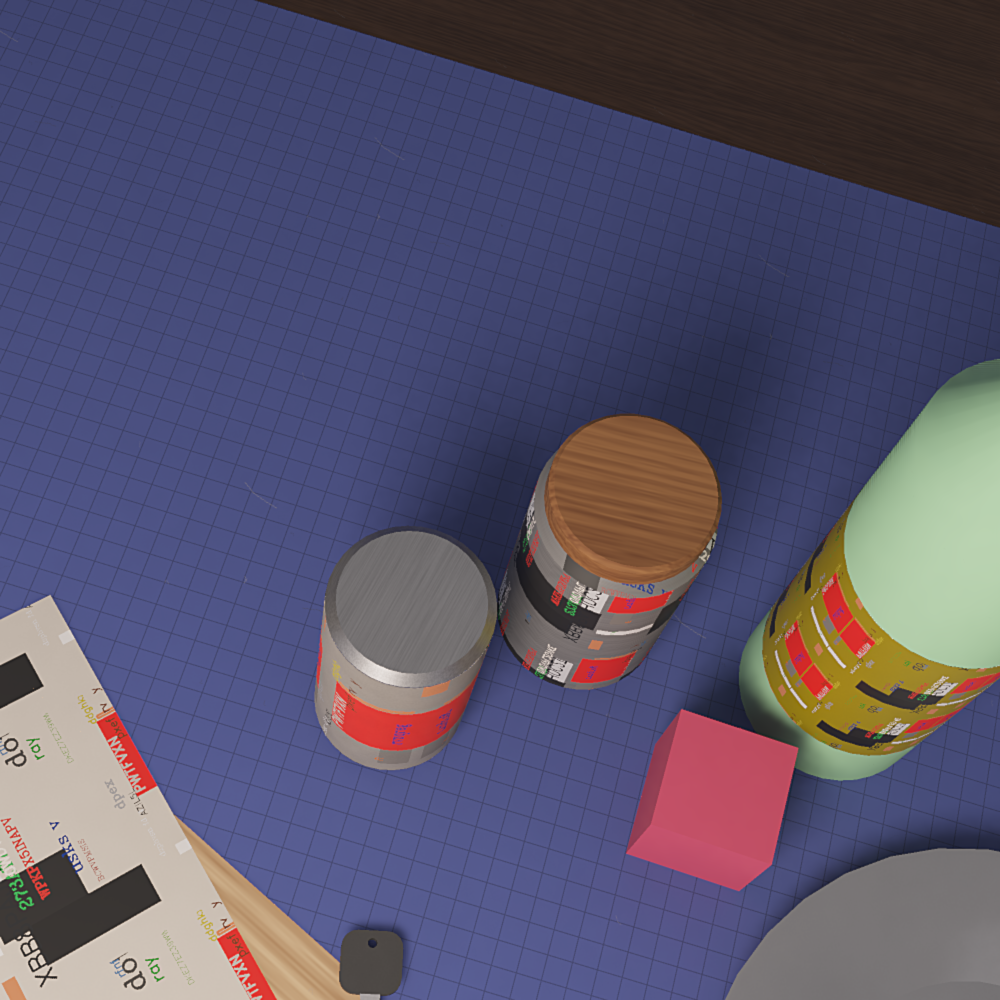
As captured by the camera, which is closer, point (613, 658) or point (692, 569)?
point (692, 569)

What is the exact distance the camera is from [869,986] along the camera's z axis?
2.391 feet

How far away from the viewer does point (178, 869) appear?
0.718 m

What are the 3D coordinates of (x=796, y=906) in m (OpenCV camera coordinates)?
(0.126, 0.172, 0.727)

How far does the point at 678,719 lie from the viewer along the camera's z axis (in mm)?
721

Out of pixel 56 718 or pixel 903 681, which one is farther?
pixel 56 718

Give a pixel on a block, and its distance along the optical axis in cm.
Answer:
[713, 801], 70.7 cm

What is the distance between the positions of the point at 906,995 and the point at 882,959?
18 mm

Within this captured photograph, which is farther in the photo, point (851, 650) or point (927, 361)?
point (927, 361)

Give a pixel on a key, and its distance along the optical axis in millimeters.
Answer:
(371,964), 709 millimeters

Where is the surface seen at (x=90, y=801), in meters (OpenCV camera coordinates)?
(-0.173, 0.127, 0.725)

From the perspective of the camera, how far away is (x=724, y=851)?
0.703m

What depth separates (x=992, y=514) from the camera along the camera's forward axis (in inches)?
21.87

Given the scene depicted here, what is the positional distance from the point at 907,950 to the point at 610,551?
23.4cm

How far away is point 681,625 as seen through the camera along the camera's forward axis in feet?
2.607

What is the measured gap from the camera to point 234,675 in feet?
2.482

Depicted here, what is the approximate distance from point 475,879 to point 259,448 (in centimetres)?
22.4

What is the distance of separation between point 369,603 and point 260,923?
0.160 meters

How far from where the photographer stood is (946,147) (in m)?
1.785
